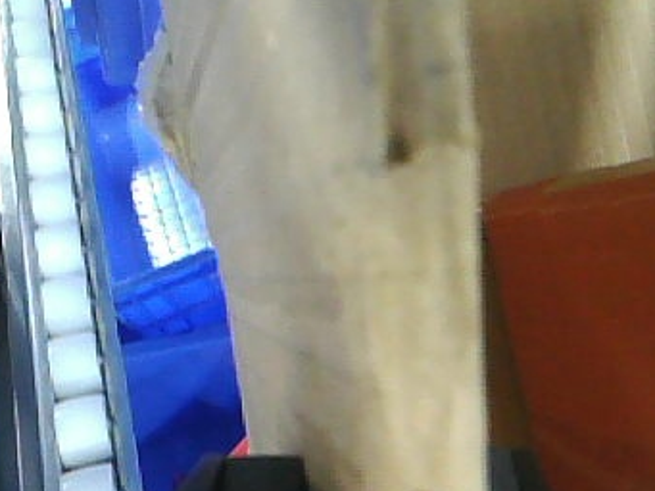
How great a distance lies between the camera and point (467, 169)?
0.072 meters

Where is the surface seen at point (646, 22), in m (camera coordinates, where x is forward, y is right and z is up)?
(0.293, 0.099, 0.069)

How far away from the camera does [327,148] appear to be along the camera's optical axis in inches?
3.62

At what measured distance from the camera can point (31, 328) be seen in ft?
1.467

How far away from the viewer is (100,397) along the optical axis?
1.437 ft

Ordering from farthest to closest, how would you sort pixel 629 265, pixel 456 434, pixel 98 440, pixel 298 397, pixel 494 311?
pixel 98 440
pixel 494 311
pixel 629 265
pixel 298 397
pixel 456 434

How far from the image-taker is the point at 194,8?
0.491ft

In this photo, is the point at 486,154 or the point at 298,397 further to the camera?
the point at 486,154

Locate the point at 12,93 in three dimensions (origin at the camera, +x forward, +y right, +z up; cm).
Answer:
(52.0, -17.0, 8.3)

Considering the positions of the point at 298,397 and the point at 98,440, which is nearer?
the point at 298,397

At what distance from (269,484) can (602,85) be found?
223 millimetres

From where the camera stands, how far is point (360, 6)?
78 mm

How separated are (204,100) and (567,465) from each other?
143 mm

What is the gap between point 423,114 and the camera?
0.238 feet

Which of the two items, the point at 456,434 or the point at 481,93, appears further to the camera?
the point at 481,93

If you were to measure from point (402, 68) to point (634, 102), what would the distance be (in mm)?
236

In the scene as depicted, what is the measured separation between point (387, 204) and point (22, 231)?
42.6cm

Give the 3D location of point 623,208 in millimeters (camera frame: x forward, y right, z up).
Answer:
(184, 57, 7)

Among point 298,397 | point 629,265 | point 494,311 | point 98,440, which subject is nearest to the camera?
point 298,397

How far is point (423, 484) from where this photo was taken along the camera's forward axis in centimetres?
7.7

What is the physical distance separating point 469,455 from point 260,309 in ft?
0.228

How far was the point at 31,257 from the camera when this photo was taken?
47.1cm
